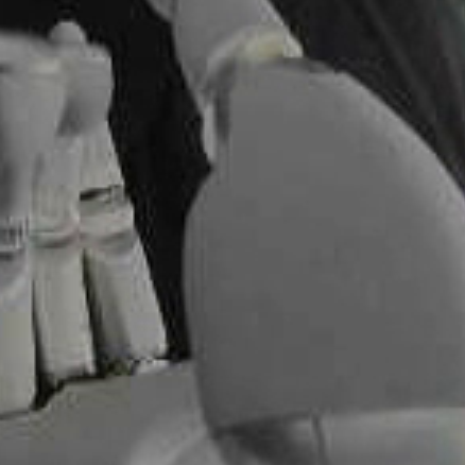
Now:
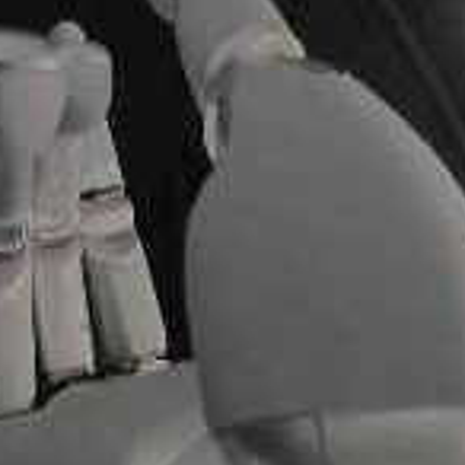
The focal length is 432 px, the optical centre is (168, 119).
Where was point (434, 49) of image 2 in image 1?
[408, 41]
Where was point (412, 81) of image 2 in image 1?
[385, 72]
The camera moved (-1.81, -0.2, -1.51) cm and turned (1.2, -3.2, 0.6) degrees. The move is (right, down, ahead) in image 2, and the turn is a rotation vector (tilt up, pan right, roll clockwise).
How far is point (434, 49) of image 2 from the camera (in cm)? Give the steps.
In image 1: (408, 41)
Lens distortion: too large to triangulate
Estimated depth ~ 102.1 cm
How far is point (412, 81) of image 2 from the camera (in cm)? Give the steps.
In image 1: (385, 72)
Lens distortion: too large to triangulate
Estimated depth ~ 93.9 cm
